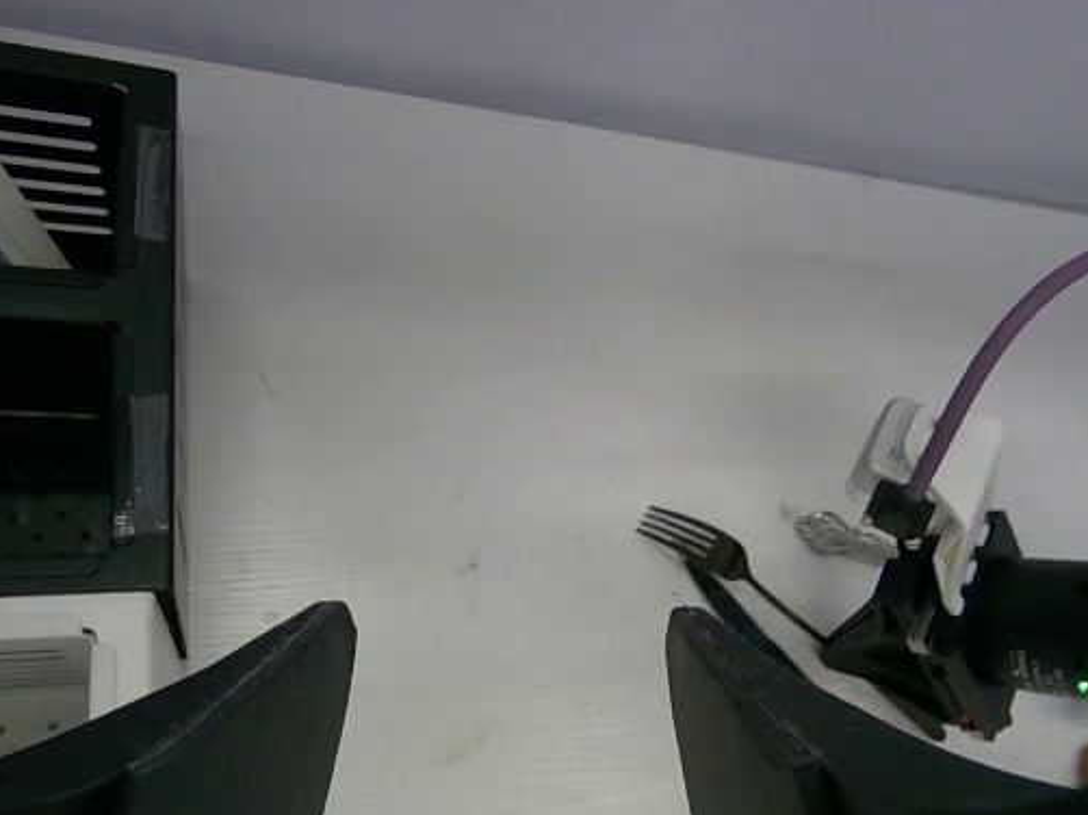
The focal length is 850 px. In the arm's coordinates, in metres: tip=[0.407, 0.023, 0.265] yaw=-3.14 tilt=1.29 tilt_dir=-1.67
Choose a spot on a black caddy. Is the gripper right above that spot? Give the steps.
Black caddy: at (9, 317)
Going straight down, the gripper lands at: (333, 766)
Offset right in the image ≈ -0.124 m
Offset up in the image ≈ 0.111 m
Image right, in the arm's axes = (cos(yaw), sin(yaw)) = (cos(-3.14), sin(-3.14)) = (-1.000, -0.002)
Image up, in the arm's axes = (-sin(yaw), cos(yaw)) = (0.002, -1.000)
Move = offset right × image right + offset up × image up = -0.124 × (-1.000, -0.002) + 0.111 × (0.002, -1.000) = (0.124, -0.111) m
New position = tip + move = (0.407, 0.023) + (0.124, -0.111) = (0.531, -0.088) m
Distance to move = √(0.124² + (-0.111)²) = 0.166 m
Lined up (within 0.02 m)? 0.166 ≥ 0.02, so no
